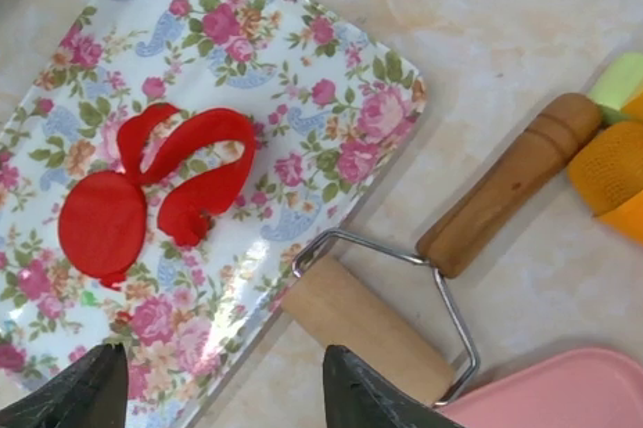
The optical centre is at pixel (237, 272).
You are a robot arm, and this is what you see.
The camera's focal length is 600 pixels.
Q: I need the 3D location of the wooden roller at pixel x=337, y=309 in the camera's coordinate frame (x right, y down, z forward). What is it in cm?
A: (5.2, 1.9, 31.5)
